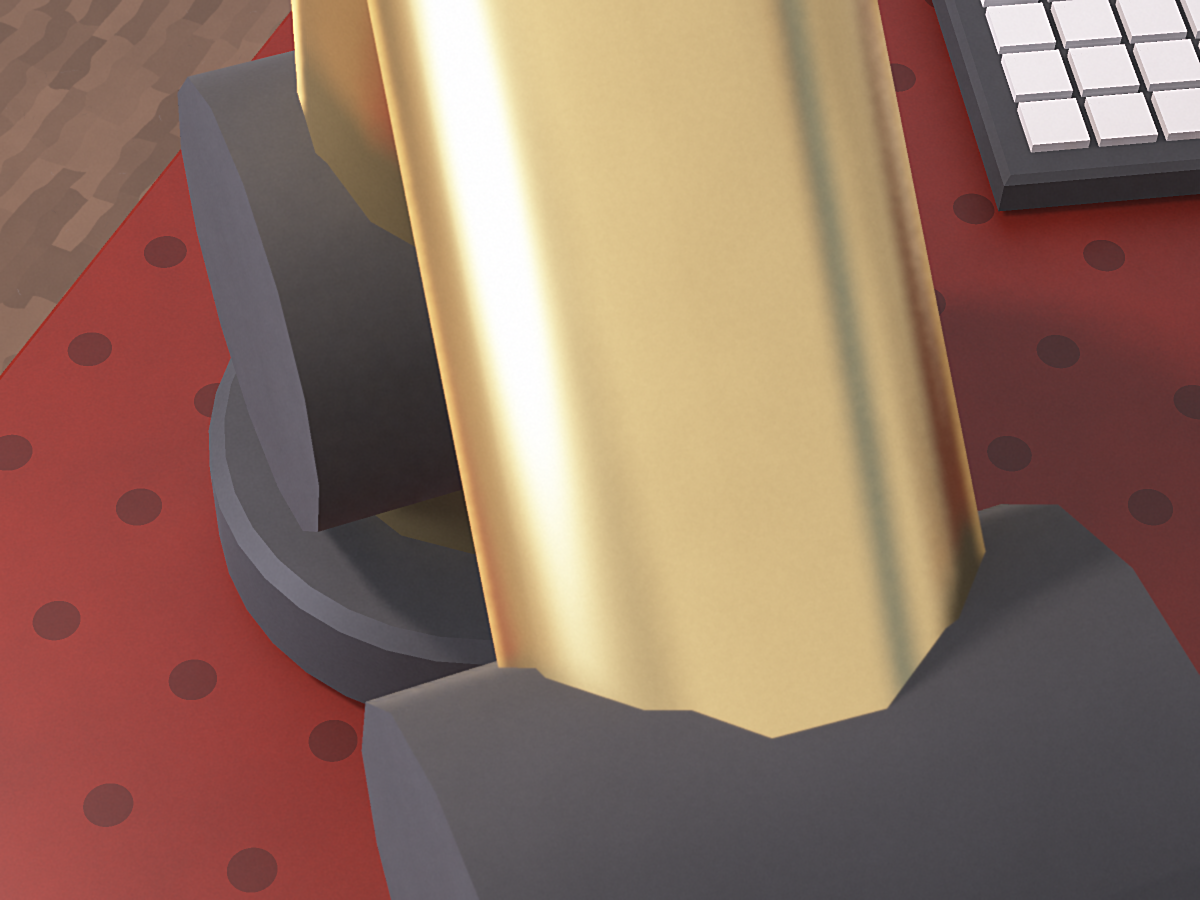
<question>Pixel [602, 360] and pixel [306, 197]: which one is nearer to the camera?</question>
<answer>Pixel [602, 360].</answer>
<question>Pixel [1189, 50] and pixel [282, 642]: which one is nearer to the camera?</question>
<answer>Pixel [282, 642].</answer>
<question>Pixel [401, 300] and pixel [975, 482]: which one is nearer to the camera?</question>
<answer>Pixel [401, 300].</answer>
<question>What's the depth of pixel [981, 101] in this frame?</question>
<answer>28.7 inches.</answer>
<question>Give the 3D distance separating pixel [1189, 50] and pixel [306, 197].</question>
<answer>12.5 inches.</answer>
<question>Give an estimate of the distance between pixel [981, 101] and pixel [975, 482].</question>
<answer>4.8 inches.</answer>
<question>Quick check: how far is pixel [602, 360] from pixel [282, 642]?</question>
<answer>10.3 inches.</answer>
